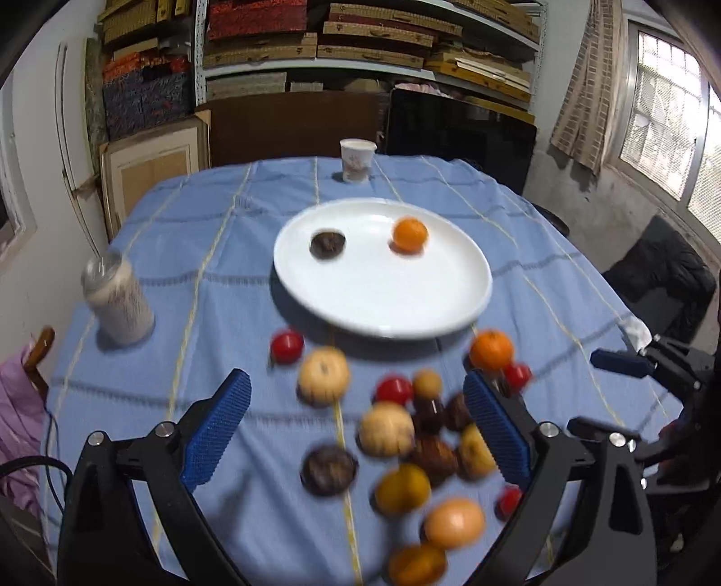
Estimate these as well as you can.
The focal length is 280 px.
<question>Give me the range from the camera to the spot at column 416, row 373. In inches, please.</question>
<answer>9.6 inches</answer>
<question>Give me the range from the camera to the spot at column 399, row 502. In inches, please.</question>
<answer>5.5 inches</answer>
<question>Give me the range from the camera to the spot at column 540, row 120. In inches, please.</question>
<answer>47.8 inches</answer>
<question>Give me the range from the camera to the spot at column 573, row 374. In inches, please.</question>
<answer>9.5 inches</answer>
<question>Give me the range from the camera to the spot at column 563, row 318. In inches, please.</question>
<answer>12.1 inches</answer>
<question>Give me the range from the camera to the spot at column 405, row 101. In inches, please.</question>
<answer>41.6 inches</answer>
